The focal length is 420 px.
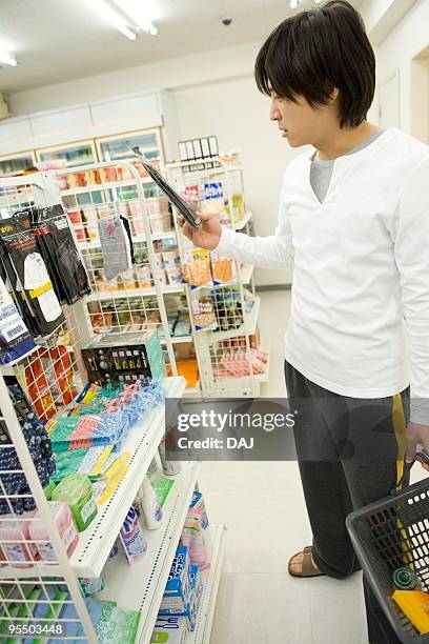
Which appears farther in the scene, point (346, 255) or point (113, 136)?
point (113, 136)

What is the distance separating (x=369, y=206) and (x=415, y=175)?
0.38 feet

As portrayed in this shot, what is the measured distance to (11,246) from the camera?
42.3 inches

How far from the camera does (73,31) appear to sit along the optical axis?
4.18 meters

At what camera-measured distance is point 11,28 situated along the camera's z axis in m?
3.96

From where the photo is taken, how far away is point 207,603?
1666 millimetres

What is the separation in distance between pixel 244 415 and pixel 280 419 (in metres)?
0.25

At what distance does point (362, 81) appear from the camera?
101 centimetres

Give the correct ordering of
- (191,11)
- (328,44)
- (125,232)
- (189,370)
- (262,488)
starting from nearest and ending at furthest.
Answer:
1. (328,44)
2. (125,232)
3. (262,488)
4. (189,370)
5. (191,11)

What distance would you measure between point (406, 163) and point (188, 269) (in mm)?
1944

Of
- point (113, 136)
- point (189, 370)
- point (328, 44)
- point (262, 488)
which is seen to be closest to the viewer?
point (328, 44)

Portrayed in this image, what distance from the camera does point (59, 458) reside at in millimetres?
1202

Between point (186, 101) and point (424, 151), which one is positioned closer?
point (424, 151)

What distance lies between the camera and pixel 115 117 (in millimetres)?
5043

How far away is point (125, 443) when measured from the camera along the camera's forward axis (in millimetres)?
1278

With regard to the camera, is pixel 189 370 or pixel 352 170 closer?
pixel 352 170

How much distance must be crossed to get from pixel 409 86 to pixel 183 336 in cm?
294

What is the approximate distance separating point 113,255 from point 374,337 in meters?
0.94

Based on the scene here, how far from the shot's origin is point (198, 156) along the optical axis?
2.82 metres

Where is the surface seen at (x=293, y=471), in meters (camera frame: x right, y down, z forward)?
(0.47, 0.89, 2.51)

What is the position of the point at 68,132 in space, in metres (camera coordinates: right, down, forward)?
(-1.74, -2.27, 5.09)

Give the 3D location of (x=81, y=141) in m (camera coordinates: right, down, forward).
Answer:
(-1.58, -2.15, 5.06)

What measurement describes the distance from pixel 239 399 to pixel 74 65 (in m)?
4.61
